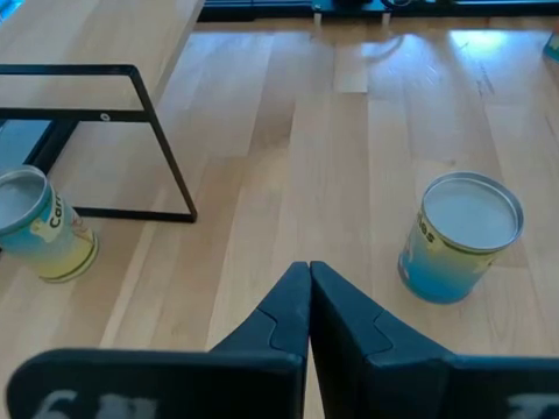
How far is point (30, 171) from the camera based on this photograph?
0.320 metres

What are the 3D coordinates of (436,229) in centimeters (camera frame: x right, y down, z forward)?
(10.9, 1.4, 26.5)

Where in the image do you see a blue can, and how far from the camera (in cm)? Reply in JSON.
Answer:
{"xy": [460, 238], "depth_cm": 26.0}

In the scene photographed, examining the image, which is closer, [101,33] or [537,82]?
[101,33]

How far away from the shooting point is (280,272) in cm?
35.7

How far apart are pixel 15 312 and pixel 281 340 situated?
1.264 ft

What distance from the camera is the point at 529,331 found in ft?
1.024

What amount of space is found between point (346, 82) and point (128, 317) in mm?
397

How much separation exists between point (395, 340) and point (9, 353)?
0.382m

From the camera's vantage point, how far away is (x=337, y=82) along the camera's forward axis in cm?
51.7

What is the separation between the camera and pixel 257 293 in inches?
13.59

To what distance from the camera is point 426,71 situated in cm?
51.8

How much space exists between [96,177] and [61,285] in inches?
5.45

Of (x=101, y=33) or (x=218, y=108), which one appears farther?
(x=218, y=108)

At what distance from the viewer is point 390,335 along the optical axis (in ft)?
0.211

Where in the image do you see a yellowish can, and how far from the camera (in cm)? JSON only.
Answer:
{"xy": [29, 221], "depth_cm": 29.6}

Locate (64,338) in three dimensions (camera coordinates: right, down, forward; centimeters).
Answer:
(-19.2, 11.5, 32.9)

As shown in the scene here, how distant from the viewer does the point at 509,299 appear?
32.9cm

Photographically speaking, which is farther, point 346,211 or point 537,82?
point 537,82
